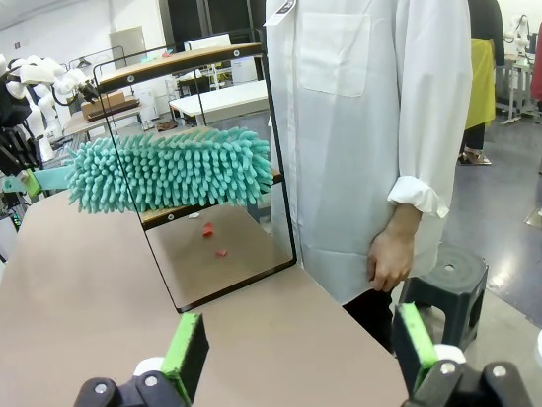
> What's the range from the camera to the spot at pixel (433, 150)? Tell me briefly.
It's roughly 49 cm from the lens.
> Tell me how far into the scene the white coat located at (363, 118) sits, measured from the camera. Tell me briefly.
53 cm from the camera.
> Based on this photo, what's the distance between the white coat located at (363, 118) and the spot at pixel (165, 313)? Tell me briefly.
My estimate is 43 cm.
